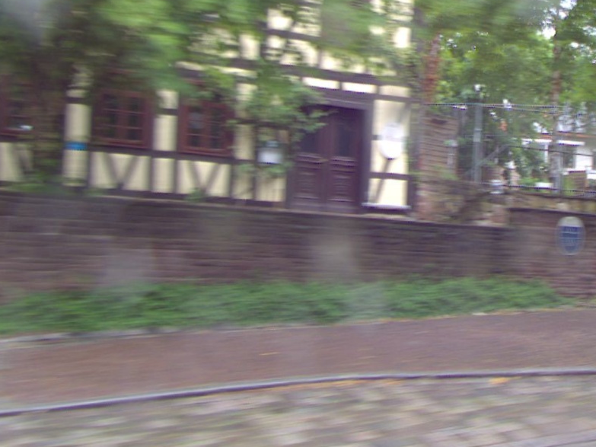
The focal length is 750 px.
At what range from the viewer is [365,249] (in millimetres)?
11037

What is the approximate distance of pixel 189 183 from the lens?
46.6 feet

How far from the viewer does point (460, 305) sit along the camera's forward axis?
34.2 feet

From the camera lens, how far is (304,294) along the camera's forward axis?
9.99 meters

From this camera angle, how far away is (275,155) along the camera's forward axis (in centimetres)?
1498

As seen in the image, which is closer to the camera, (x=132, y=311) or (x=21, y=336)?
(x=21, y=336)

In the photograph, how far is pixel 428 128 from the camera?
24.8 meters

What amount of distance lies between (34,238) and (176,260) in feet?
5.46

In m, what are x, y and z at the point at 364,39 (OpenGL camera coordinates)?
(0.83, 2.17, -9.16)

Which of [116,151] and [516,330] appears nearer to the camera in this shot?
[516,330]

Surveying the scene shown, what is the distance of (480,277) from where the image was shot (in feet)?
38.1

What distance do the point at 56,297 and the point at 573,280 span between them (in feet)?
26.7

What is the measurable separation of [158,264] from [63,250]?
44.1 inches

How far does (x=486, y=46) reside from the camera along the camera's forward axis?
9.17 m

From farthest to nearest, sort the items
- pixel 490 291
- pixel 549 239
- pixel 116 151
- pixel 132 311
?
pixel 116 151, pixel 549 239, pixel 490 291, pixel 132 311

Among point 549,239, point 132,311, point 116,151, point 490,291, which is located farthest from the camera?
point 116,151

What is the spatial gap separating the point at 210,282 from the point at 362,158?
6.36m

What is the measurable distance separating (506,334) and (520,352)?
0.91m

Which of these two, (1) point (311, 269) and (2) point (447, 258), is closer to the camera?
(1) point (311, 269)

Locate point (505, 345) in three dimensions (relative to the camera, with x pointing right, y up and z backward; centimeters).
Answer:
(231, -130, -809)

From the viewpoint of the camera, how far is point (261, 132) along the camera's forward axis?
14852 millimetres

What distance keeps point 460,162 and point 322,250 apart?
21.1 metres

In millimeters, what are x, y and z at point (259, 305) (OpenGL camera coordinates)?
(-454, -995, -9659)
